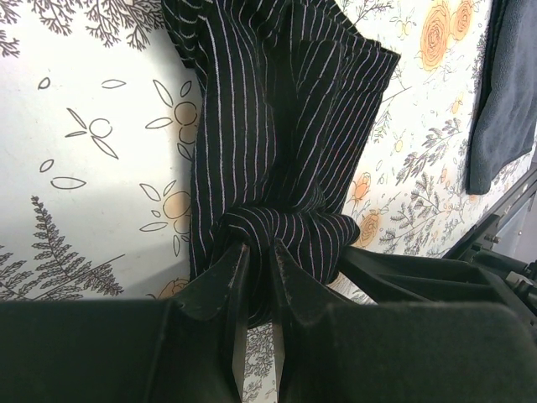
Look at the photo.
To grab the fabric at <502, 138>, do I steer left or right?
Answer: right
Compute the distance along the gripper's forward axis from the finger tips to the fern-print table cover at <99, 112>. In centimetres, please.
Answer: 0.9 cm
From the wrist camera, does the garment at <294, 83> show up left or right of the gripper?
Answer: right
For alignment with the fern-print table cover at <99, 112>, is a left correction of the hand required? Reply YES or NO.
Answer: YES
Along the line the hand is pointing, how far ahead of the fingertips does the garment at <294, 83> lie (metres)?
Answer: 0.040 m
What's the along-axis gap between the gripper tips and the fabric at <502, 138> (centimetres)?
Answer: 19.5 cm
